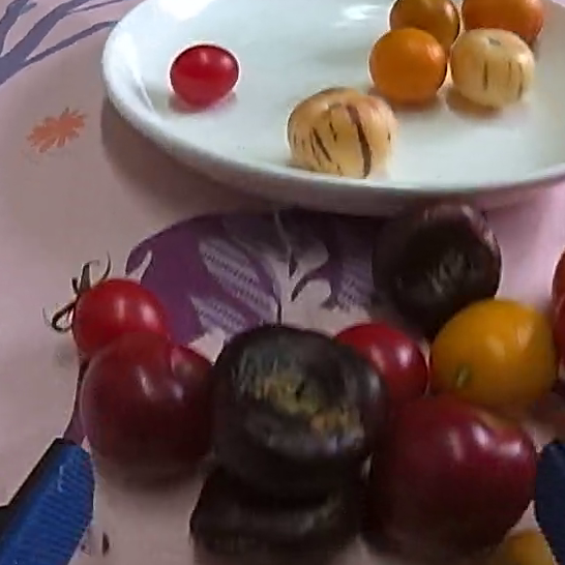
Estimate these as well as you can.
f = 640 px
Prompt: Considering the gripper fingers open to 2 cm, is the small red tomato at (204, 75) too wide to fit between them? Answer yes or no.
Response: Yes

Prompt: one word, left or right: which side of the small red tomato at (204, 75) is the dark purple fruit at (297, 407) on in the picture?
Response: Right

Prompt: The small red tomato at (204, 75) is staying where it is; to get the dark purple fruit at (297, 407) there, must it go farther from the camera or closer to it?
Response: Farther

Prompt: Considering only the vertical axis of the image, is the small red tomato at (204, 75) down or up from the dark purple fruit at (297, 407)?
Response: Up

